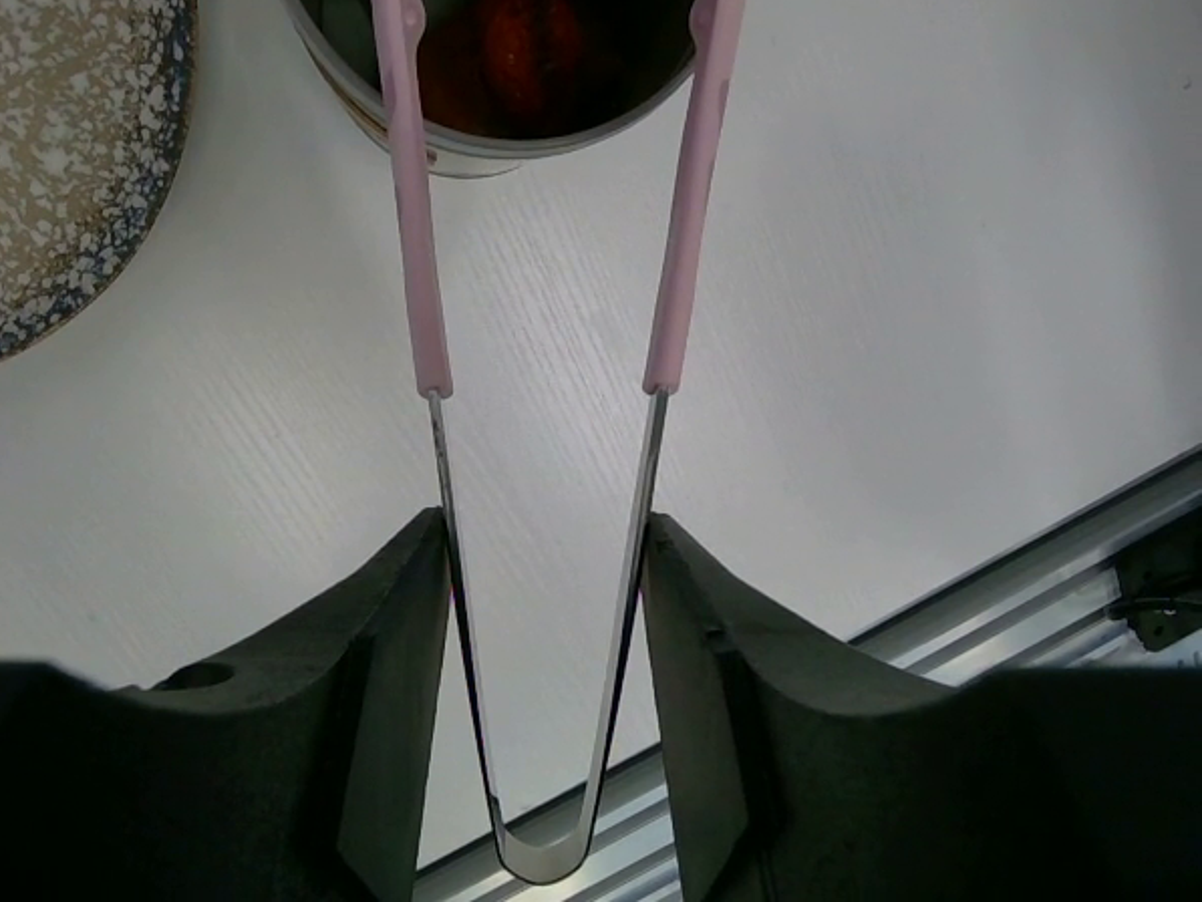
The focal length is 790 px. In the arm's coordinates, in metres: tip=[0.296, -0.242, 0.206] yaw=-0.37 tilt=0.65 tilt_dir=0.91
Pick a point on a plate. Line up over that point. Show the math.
Plate: pixel (15, 137)
Where the gripper would land: (457, 363)
Gap right in the image ≈ -0.155 m
Gap up in the image ≈ 0.085 m
Image right, in the arm's axes = (cos(yaw), sin(yaw)) = (cos(-0.37), sin(-0.37)) = (0.932, -0.362)
Image up, in the arm's axes = (-sin(yaw), cos(yaw)) = (0.362, 0.932)
Move = gap right × image right + gap up × image up = -0.155 × (0.932, -0.362) + 0.085 × (0.362, 0.932) = (-0.114, 0.135) m
Target = tip + move = (0.296, -0.242) + (-0.114, 0.135) = (0.182, -0.107) m
Distance to move = √((-0.114)² + 0.135²) = 0.177 m
Lined up before moving (within 0.02 m)? 0.177 ≥ 0.02, so no
